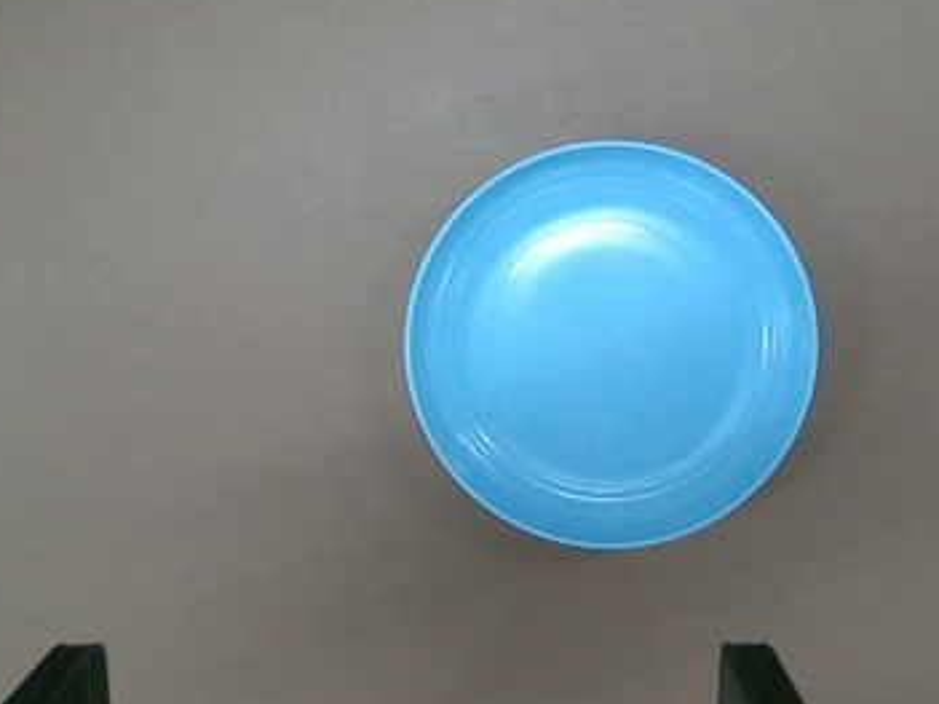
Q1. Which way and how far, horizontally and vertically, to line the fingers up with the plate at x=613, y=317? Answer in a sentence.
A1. Translate 7.6 cm right and 0.9 cm up.

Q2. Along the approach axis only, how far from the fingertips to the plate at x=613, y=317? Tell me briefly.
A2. 35.7 cm.

